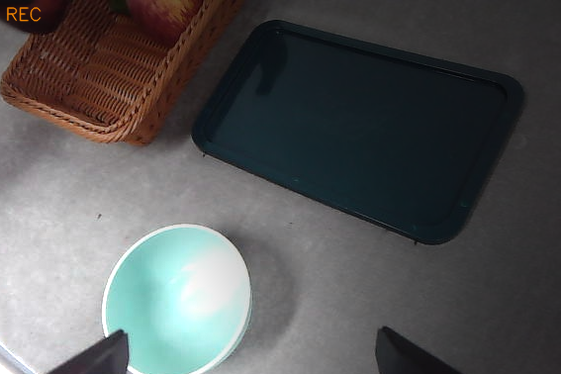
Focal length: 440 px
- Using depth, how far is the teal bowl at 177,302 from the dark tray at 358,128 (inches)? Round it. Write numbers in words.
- nine inches
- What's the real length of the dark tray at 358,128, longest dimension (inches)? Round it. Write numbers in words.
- eleven inches
